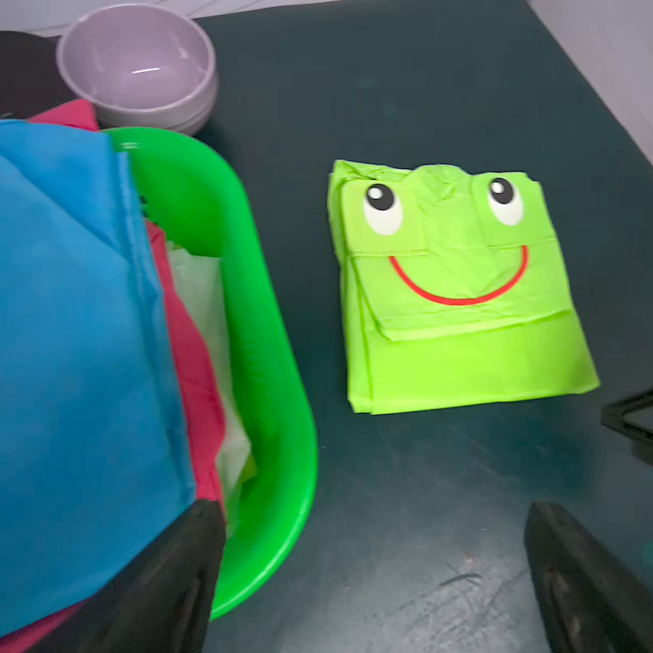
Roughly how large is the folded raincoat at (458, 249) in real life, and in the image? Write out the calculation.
Actual span ≈ 21.6 cm
Edges: (450, 166), (475, 403)
Span in pixels = sqrt((475 - 450)^2 + (403 - 166)^2) = 238 px
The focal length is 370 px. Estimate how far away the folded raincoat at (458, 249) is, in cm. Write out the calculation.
Depth = focal length * actual span / span in pixels = 370 * 21.6 / 238 = 33.6 cm
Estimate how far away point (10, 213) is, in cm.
18.3
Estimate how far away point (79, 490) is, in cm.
16.7
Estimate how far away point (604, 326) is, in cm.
36.7
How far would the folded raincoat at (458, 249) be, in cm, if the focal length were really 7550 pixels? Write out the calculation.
Depth = focal length * actual span / span in pixels = 7550 * 21.6 / 238 = 685.2 cm
